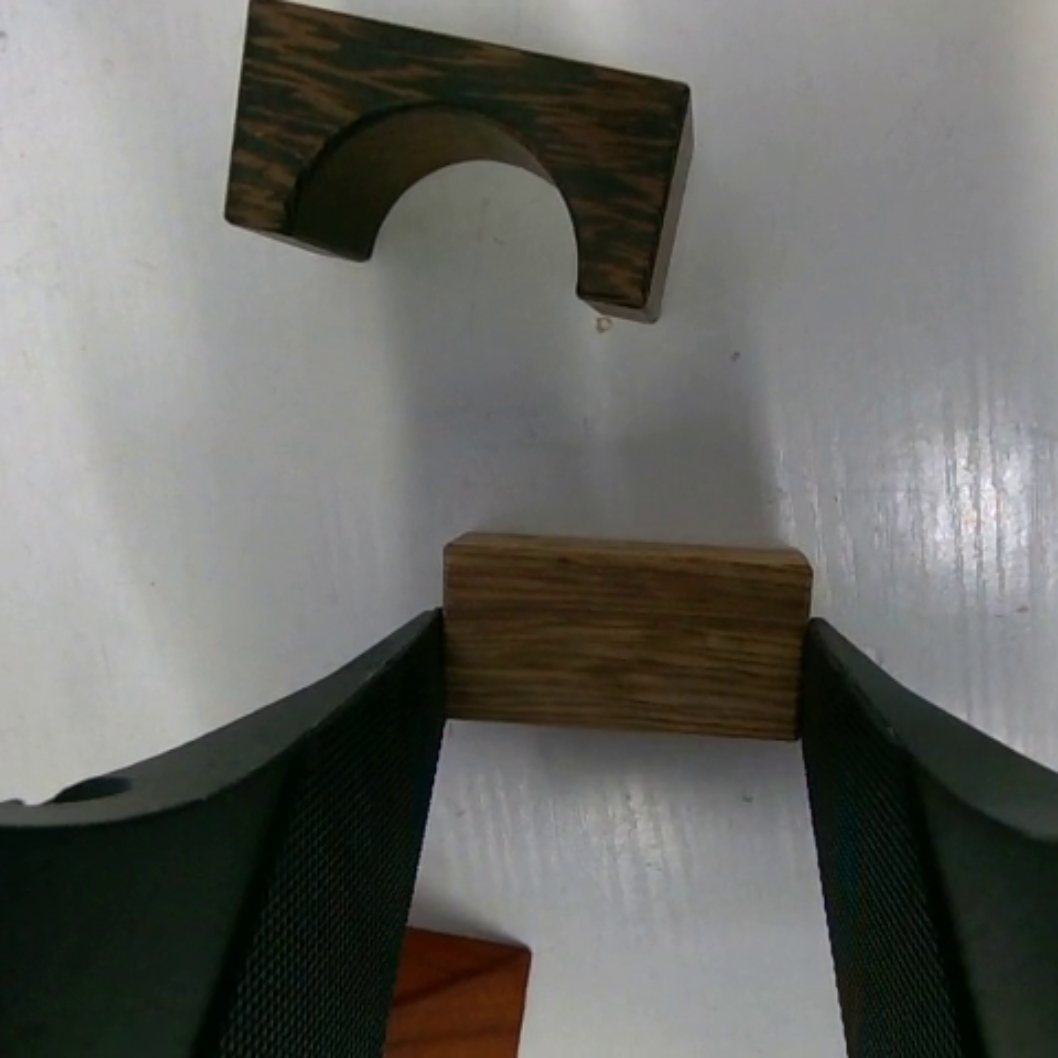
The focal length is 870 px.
Operator: Suppose the mid-brown block at <576, 633> and the dark brown block at <355, 104> swapped spots. In the image, which side of the dark brown block at <355, 104> would the mid-brown block at <576, 633> then be on: right or left?
Robot: left
Operator: Pushing it toward the image centre, which direction does the dark brown block at <355, 104> go: left or right?
Robot: right
